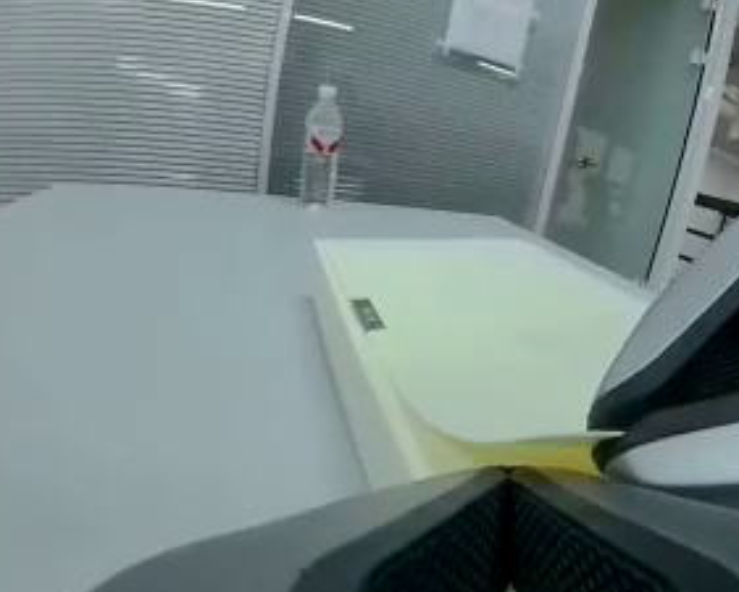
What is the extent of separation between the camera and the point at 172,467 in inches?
7.39

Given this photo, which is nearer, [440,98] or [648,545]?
[648,545]

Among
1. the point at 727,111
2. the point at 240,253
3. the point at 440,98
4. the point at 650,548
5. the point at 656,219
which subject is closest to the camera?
the point at 650,548

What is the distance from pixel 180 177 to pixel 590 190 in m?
1.822

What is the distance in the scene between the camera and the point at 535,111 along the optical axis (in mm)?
1393

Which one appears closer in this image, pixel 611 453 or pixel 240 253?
pixel 611 453

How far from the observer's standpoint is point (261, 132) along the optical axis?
4.190 ft

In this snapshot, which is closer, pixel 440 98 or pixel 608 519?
pixel 608 519

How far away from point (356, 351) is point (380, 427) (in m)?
0.047

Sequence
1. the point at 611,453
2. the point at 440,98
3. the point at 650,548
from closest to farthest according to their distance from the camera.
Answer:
the point at 650,548 < the point at 611,453 < the point at 440,98

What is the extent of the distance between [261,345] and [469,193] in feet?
4.434

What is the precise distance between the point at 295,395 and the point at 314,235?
392mm

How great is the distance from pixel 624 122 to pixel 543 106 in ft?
2.168

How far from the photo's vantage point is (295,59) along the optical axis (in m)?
1.206

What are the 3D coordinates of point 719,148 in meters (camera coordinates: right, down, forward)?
(4.100, -1.862, 3.356)

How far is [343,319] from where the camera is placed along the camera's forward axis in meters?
0.233

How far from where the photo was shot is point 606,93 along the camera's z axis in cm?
154.1

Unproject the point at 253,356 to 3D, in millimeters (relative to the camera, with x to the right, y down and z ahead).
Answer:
(-81, 41, 288)

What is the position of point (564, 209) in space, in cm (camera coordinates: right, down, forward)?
(96.4, -45.1, 181.3)

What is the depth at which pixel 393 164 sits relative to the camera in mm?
1402

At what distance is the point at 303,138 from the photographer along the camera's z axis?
1.313 meters

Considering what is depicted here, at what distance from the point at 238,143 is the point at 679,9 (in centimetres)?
227.0

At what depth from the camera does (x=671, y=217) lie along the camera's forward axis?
174.0cm
